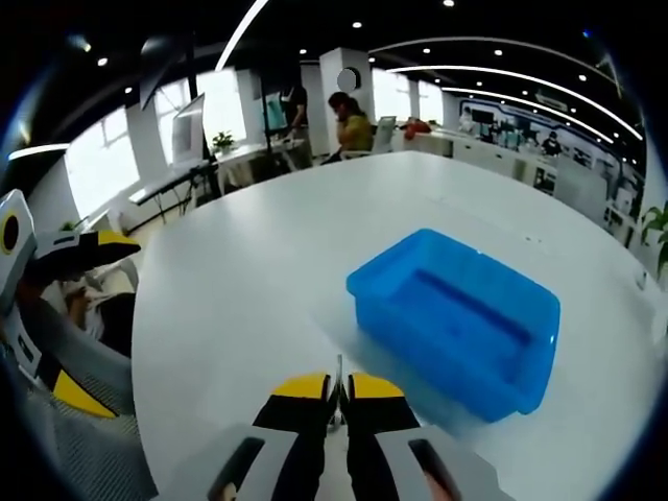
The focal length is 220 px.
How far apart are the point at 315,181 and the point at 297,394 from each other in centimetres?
56.7

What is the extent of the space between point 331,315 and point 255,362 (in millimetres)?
84

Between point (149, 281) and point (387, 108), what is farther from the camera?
point (387, 108)

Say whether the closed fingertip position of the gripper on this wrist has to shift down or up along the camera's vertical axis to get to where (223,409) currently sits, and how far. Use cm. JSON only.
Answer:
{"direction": "down", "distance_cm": 5.3}

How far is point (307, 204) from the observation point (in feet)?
1.42

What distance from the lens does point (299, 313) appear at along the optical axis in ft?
0.69

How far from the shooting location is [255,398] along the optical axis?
0.14m

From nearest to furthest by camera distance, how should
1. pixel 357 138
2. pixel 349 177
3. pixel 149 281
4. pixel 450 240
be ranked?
1. pixel 450 240
2. pixel 149 281
3. pixel 349 177
4. pixel 357 138

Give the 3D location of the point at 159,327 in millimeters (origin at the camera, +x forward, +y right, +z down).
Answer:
(199, -219, 75)

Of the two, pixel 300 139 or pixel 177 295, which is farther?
pixel 300 139

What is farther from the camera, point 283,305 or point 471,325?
point 283,305

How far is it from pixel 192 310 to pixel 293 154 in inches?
87.75

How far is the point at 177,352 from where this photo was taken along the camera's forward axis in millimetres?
173

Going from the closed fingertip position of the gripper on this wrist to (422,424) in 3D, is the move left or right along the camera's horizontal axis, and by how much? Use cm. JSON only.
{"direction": "right", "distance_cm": 5.6}

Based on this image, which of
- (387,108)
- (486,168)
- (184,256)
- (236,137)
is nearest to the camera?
(184,256)

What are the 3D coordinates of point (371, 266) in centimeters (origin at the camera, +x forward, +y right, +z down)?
(18.1, 2.8, 0.0)

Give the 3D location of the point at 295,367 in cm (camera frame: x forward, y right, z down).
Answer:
(16.5, -3.3, 8.3)

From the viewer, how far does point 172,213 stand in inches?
119.52

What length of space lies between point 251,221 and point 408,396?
1.263ft

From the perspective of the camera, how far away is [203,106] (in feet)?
1.43

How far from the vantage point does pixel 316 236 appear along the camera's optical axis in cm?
32.6

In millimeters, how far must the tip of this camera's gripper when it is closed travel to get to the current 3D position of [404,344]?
50

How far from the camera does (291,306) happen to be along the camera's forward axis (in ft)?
0.72

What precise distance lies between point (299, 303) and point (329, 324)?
0.140ft

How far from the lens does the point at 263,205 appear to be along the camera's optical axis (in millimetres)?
461

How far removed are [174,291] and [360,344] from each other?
0.26 meters

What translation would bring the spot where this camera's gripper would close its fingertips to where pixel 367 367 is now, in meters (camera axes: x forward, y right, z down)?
(0.035, 0.021, 0.019)
